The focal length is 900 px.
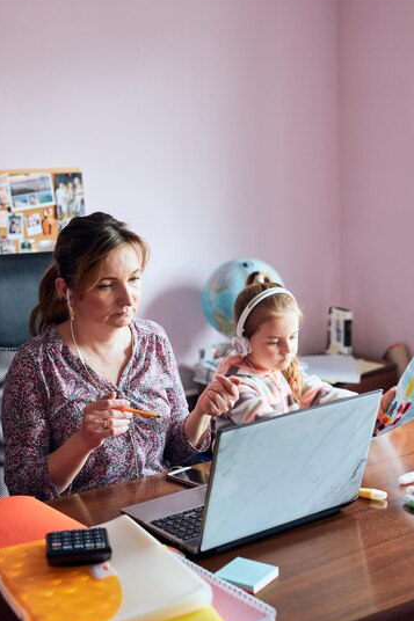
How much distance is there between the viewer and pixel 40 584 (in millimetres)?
1104

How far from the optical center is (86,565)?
3.77 ft

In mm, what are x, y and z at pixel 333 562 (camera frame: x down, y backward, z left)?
(363, -1295, -182)

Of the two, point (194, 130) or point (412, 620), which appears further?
point (194, 130)

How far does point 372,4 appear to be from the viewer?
10.6 ft

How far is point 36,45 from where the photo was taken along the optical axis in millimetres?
2821

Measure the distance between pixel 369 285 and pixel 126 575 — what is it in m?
2.42

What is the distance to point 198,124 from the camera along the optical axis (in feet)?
10.4

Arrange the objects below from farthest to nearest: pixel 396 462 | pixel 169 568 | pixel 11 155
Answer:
1. pixel 11 155
2. pixel 396 462
3. pixel 169 568

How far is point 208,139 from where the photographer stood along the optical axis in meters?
3.20

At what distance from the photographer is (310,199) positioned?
136 inches

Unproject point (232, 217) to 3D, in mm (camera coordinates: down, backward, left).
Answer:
(-339, -3281, -93)

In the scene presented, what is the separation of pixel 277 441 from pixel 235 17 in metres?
2.27

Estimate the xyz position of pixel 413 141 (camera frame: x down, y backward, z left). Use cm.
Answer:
(-58, -312, -71)

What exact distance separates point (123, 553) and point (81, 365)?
719 millimetres

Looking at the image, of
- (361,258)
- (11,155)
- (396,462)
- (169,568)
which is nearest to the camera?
(169,568)

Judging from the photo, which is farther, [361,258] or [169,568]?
[361,258]

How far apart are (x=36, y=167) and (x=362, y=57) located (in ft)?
4.23

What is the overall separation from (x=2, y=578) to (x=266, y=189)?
2404mm

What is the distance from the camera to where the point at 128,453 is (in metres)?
1.83

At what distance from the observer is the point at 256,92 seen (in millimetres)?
3282

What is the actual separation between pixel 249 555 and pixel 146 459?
1.89 ft
